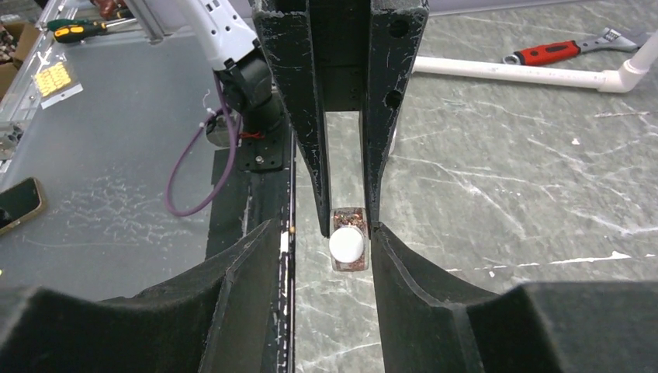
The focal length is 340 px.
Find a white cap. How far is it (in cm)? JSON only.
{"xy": [346, 240], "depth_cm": 14.9}
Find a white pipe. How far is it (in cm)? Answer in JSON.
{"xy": [611, 81], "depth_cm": 53.0}
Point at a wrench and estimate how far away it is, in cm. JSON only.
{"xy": [613, 40], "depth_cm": 59.0}
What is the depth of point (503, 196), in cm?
48.0
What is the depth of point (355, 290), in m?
0.436
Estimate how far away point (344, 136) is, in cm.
55.5
